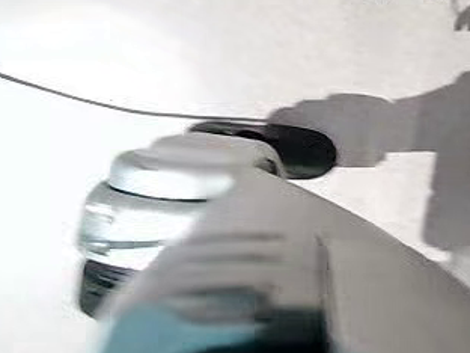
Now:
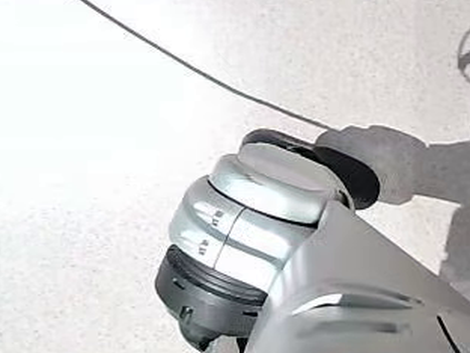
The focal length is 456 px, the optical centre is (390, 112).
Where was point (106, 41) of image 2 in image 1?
[7, 70]
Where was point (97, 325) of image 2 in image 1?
[85, 352]
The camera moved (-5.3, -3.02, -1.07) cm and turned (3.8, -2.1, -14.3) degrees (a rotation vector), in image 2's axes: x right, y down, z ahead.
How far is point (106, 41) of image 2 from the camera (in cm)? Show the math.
Same point in image 1: (7, 70)
Lens distortion: too large to triangulate
Estimated depth: about 57.0 cm
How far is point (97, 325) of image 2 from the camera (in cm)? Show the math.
Same point in image 1: (85, 352)
Lens distortion: too large to triangulate
Estimated depth: about 55.7 cm
